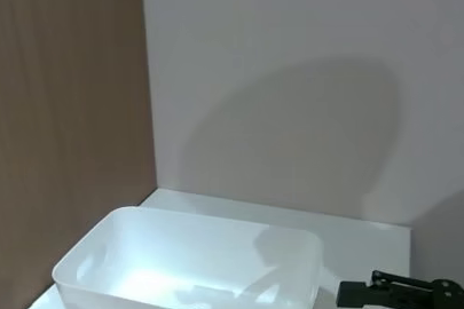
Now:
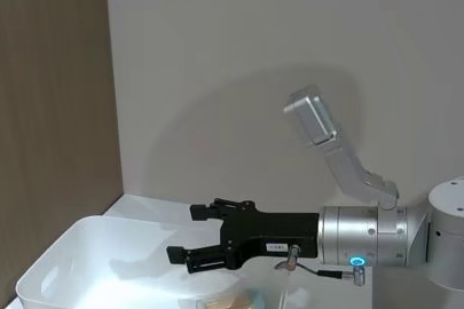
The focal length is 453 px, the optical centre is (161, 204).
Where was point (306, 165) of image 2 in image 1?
[343, 157]
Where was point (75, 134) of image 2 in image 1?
[110, 127]
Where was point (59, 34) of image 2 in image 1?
[95, 29]
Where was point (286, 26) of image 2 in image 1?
[323, 16]
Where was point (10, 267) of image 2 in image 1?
[47, 256]
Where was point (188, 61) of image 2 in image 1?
[223, 54]
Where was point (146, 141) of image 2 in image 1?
[180, 134]
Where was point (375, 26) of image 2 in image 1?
[416, 14]
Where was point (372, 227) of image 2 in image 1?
moved
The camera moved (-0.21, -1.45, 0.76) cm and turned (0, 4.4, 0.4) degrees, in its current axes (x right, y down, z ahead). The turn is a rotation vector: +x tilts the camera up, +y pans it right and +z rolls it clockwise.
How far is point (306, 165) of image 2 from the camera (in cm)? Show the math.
In image 1: (343, 157)
Lens distortion: small
With the camera's turn undone = (343, 157) rotated by (0, -4.4, -0.4) degrees = (303, 157)
Disparity in y = 157 - 165 = -8 px, too small to triangulate
Depth by eye ≈ 79.6 cm
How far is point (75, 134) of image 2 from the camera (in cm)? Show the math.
In image 1: (110, 127)
Lens distortion: small
With the camera's turn undone = (110, 127) rotated by (0, -4.4, -0.4) degrees = (74, 127)
Disparity in y = 127 - 134 = -7 px, too small to triangulate
Depth by eye ≈ 77.4 cm
